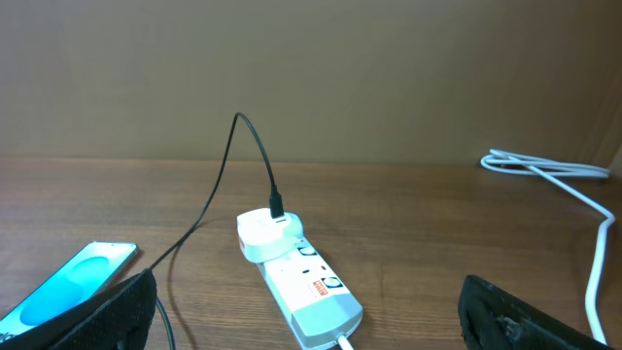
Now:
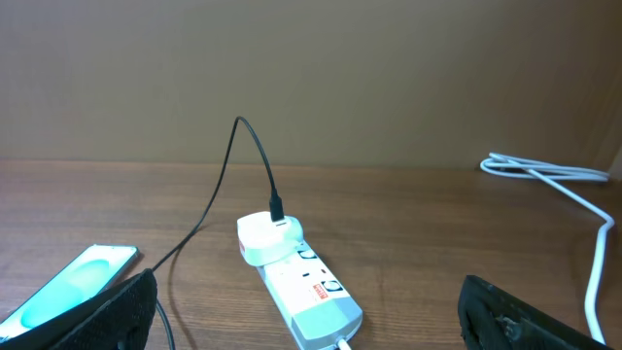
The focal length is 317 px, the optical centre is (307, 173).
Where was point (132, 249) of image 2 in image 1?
[132, 246]
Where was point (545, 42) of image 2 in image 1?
[547, 37]
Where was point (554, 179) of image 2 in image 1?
[554, 175]
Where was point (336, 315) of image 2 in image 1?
[336, 311]
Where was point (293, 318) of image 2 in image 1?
[292, 314]
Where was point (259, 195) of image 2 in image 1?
[258, 192]
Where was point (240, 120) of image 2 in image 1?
[239, 116]
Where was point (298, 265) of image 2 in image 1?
[298, 262]
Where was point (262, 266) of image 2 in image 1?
[262, 263]
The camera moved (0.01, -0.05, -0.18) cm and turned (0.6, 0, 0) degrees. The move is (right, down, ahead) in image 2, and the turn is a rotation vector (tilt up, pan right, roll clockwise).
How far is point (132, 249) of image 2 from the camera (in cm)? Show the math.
In image 1: (132, 246)
Lens distortion: small
Without the rotation = (132, 246) rotated by (-0.6, 0, 0) degrees = (132, 250)
Disparity in y = 250 - 249 = 1 px, too small to triangulate
Depth by eye ≈ 38.5 cm
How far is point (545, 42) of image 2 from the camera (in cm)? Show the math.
In image 1: (547, 37)
Lens distortion: small
Without the rotation = (547, 37) rotated by (-0.6, 0, 0) degrees = (546, 41)
Disparity in x = 546 - 545 = 1 px, too small to triangulate
Depth by eye ≈ 51.8 cm
